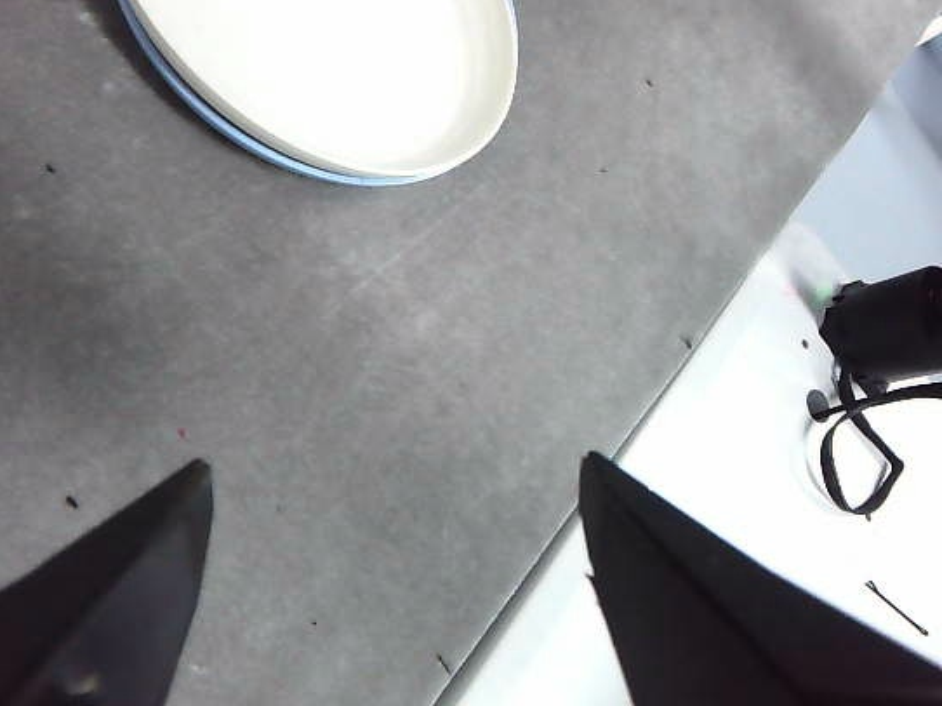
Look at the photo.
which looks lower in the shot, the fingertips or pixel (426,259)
the fingertips

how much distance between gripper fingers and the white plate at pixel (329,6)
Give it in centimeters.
roughly 30.6cm

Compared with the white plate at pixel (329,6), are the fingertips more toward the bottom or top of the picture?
bottom

